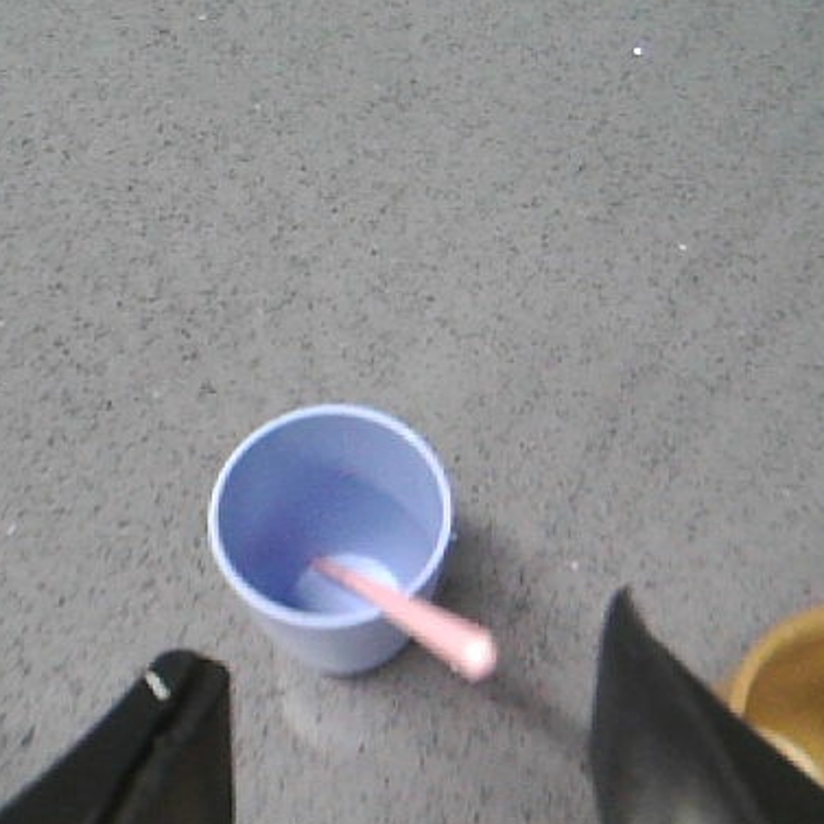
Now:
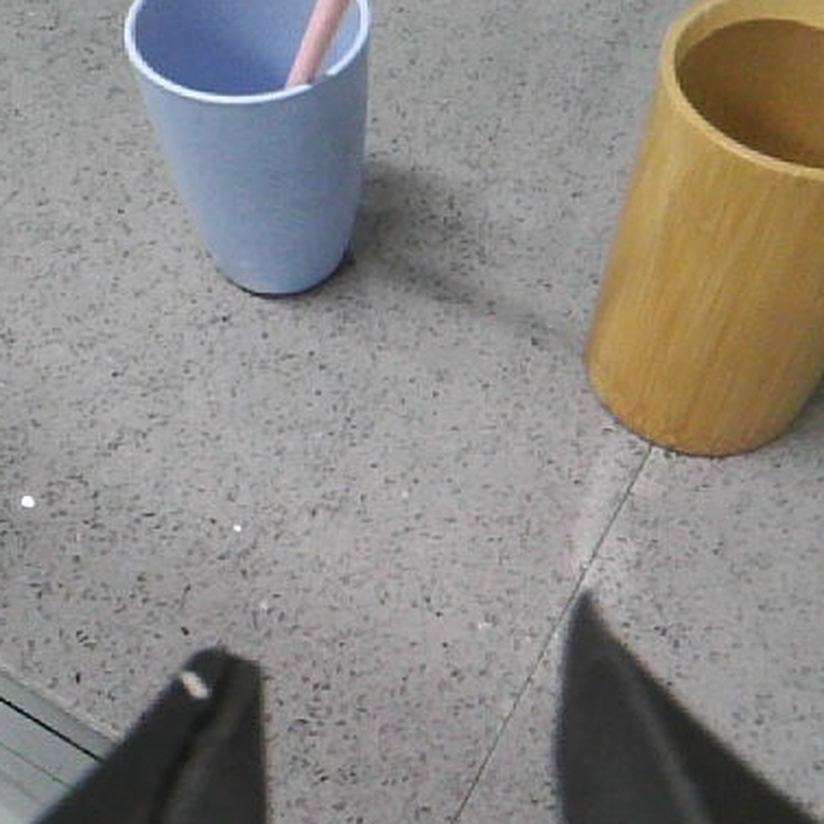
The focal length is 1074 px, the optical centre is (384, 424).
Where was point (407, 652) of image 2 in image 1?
out of view
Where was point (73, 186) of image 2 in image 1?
[156, 504]
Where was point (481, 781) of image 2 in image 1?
out of view
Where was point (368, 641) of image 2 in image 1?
out of view
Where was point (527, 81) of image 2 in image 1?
[618, 428]
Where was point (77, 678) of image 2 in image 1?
out of view
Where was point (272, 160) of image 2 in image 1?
[341, 643]
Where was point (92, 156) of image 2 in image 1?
[178, 466]
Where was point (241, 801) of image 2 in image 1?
on the gripper
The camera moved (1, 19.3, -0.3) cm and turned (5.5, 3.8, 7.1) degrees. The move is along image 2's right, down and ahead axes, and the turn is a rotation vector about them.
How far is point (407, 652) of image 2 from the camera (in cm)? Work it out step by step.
Same point in image 1: out of view, so can't triangulate
Depth: about 33.9 cm
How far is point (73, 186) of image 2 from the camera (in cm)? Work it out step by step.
Same point in image 1: (156, 504)
Lens distortion: small
Corrected for the turn = (156, 504) rotated by (-5.5, -3.8, -7.1) degrees = (96, 644)
Shift in y = 644 - 186 = 458 px
Pixels from centre = 644 - 424 = 220 px
Depth = (focal length * move down - pixels from centre * move ahead) / shift = (1074 * 19.3 - 220 * (-0.3)) / 458 = (20728.2 - (-66)) / 458 = 20794.2 / 458 = 45.4 cm
